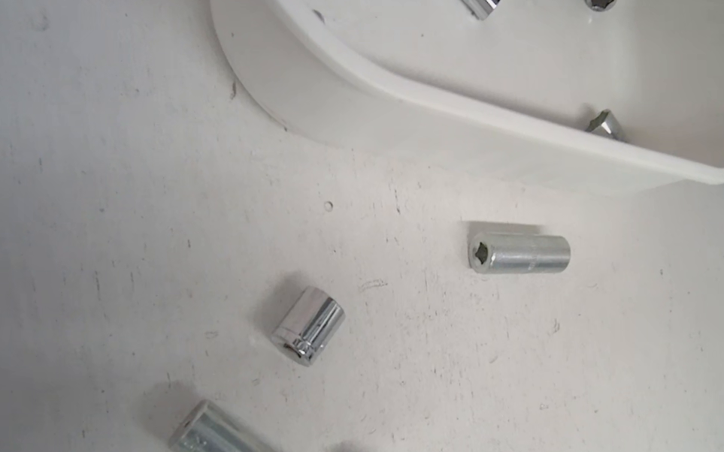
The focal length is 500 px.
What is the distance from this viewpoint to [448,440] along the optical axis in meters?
0.20

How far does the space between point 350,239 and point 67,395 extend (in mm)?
104

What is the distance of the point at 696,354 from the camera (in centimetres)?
28.9

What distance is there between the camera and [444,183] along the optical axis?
224 millimetres

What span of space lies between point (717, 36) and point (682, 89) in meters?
0.03

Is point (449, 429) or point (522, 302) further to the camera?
point (522, 302)

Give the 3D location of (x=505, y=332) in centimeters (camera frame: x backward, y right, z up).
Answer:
(-22.5, 6.7, -4.7)

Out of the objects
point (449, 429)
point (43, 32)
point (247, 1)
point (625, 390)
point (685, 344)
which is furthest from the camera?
point (685, 344)

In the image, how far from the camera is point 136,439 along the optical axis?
150 millimetres

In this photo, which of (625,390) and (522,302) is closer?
(522,302)

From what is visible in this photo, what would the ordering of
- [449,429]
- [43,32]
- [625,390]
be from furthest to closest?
1. [625,390]
2. [449,429]
3. [43,32]

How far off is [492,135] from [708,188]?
9.72 inches

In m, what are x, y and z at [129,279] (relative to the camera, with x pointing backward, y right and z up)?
(-0.160, -0.071, -0.017)

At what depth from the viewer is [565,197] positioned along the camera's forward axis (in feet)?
0.85

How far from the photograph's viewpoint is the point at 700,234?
0.31 metres

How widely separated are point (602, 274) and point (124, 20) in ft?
0.77

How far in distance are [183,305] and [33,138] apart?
2.37 inches

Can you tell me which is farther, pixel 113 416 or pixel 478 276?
pixel 478 276

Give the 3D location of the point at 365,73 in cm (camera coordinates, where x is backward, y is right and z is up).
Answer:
(-13.4, 0.2, 3.4)

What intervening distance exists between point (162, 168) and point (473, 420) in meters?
0.15

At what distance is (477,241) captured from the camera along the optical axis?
0.22m

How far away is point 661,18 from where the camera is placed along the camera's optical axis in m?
0.28

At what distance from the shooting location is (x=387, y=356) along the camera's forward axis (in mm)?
195
